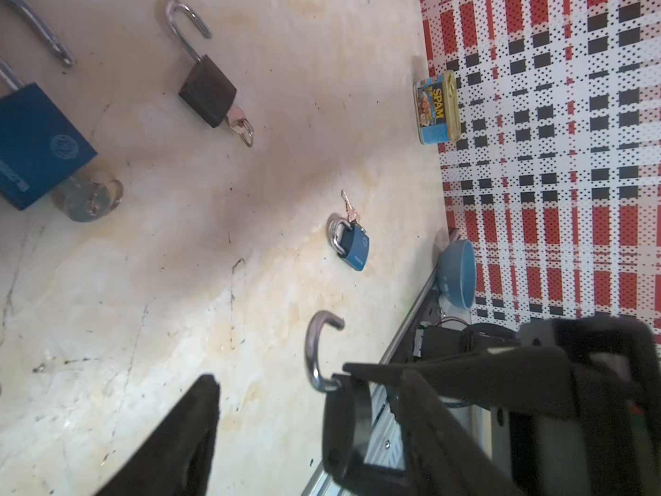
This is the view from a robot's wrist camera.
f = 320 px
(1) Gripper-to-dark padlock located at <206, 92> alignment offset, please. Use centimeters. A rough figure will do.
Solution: Translate 6 centimeters to the left and 6 centimeters up.
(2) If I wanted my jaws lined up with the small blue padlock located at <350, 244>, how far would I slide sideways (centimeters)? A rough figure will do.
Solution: My estimate is 5 centimeters to the right.
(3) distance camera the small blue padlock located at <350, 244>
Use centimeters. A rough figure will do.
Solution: Roughly 32 centimeters from the viewpoint.
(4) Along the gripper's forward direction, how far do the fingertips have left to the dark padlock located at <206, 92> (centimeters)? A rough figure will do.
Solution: 14 centimeters forward.
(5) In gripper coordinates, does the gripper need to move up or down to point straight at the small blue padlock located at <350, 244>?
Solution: In the gripper's own frame, the vertical direction toward the small blue padlock located at <350, 244> is down.
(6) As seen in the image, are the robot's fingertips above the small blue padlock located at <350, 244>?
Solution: No.
